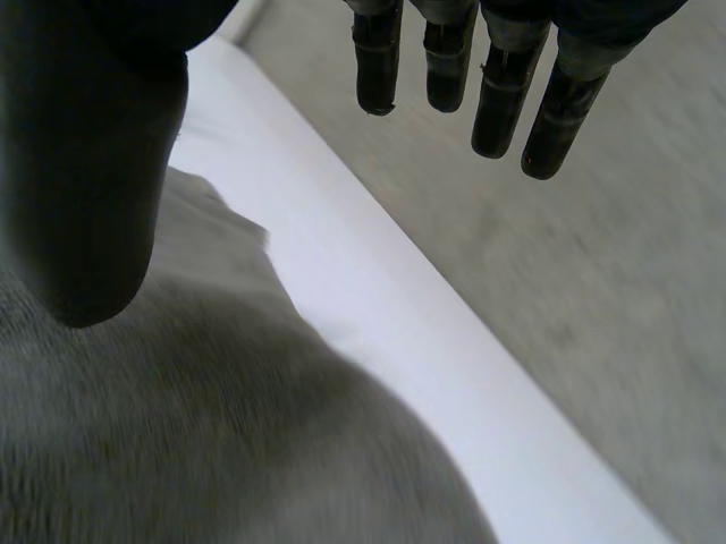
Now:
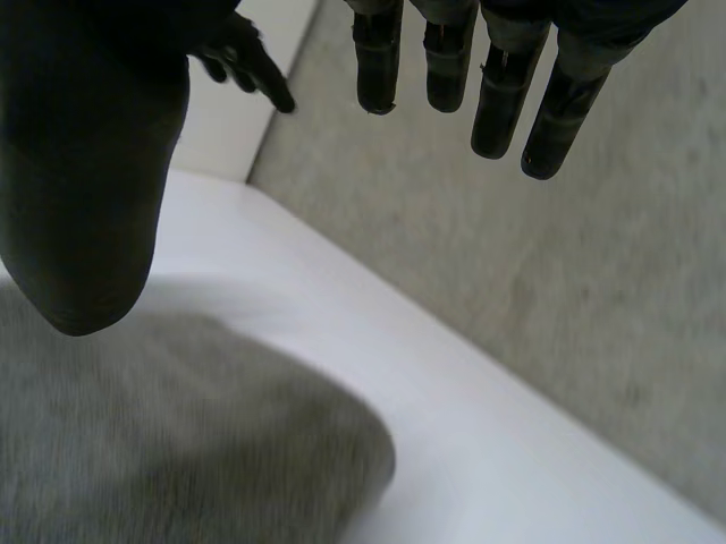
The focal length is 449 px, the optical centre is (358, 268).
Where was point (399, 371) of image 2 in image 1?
[352, 260]
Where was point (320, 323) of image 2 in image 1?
[283, 196]
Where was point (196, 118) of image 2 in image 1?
out of view
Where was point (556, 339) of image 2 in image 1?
[510, 270]
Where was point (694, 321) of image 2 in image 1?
[642, 277]
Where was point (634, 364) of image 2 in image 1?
[575, 307]
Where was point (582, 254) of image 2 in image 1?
[558, 192]
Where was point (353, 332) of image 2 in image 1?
[314, 214]
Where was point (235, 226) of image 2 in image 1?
[213, 81]
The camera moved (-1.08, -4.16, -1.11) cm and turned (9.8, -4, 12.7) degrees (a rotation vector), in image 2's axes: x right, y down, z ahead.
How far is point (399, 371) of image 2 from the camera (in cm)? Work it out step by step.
In image 1: (352, 260)
Lens distortion: small
Corrected for the turn = (352, 260) rotated by (-9.8, 4, -12.7) degrees = (390, 335)
Parallax in y = 335 - 371 = -36 px
Pixels from centre = 335 - 268 = 67 px
Depth = (focal length * move down - pixels from centre * move ahead) / parallax = (449 * (-4.16) - 67 * (-1.11)) / (-36) = (-1867.84 - (-74.37)) / (-36) = -1793.47 / (-36) = 49.8 cm
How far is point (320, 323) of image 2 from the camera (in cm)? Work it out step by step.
In image 1: (283, 196)
Lens distortion: small
Corrected for the turn = (283, 196) rotated by (-9.8, 4, -12.7) degrees = (310, 288)
Parallax in y = 288 - 323 = -35 px
Pixels from centre = 288 - 268 = 20 px
Depth = (focal length * move down - pixels from centre * move ahead) / parallax = (449 * (-4.16) - 20 * (-1.11)) / (-35) = (-1867.84 - (-22.2)) / (-35) = -1845.64 / (-35) = 52.7 cm
